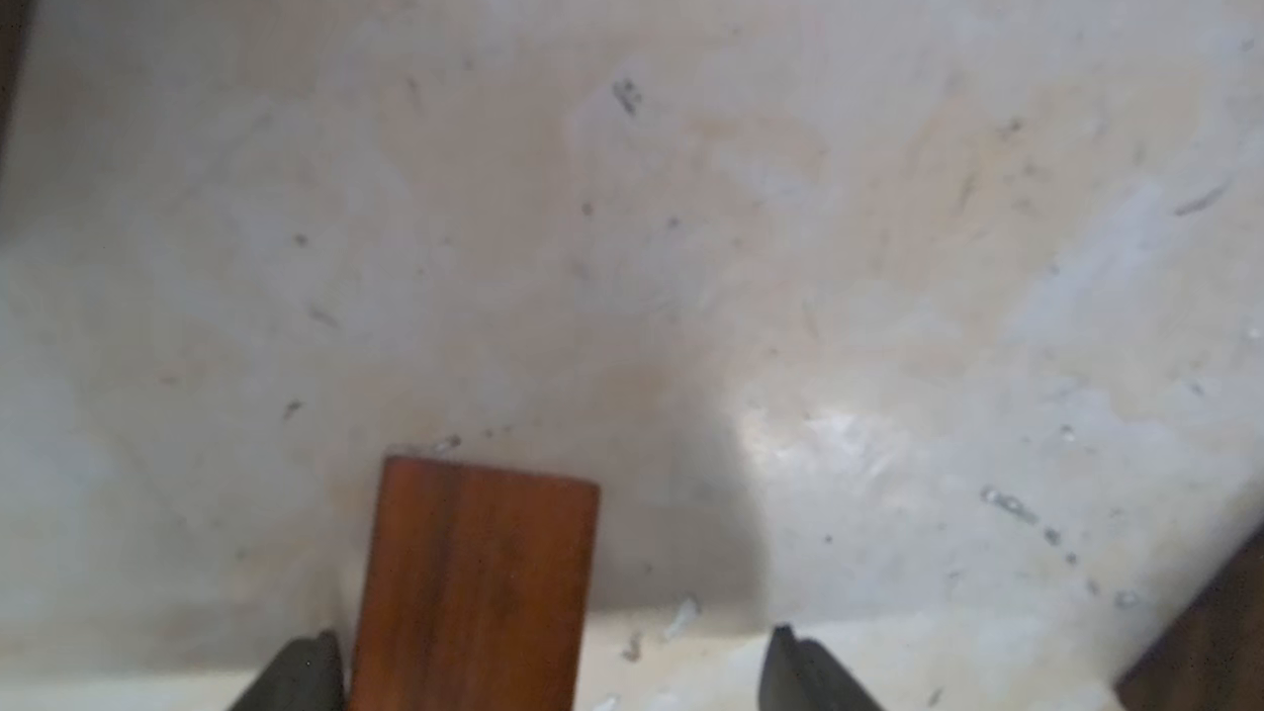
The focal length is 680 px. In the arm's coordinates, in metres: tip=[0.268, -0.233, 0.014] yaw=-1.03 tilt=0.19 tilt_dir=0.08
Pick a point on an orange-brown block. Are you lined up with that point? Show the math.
Orange-brown block: at (470, 662)
Where the gripper would land: (534, 660)
Offset right in the image ≈ -0.009 m
Offset up in the image ≈ 0.007 m
Image right, in the arm's axes = (cos(yaw), sin(yaw)) = (cos(-1.03), sin(-1.03)) = (0.515, -0.857)
Image up, in the arm's axes = (-sin(yaw), cos(yaw)) = (0.857, 0.515)
Move = offset right × image right + offset up × image up = -0.009 × (0.515, -0.857) + 0.007 × (0.857, 0.515) = (0.001, 0.011) m
Target = tip + move = (0.268, -0.233) + (0.001, 0.011) = (0.269, -0.222) m
Distance to move = √(0.001² + 0.011²) = 0.011 m
Lined up (within 0.02 m)? 0.011 < 0.02, so yes
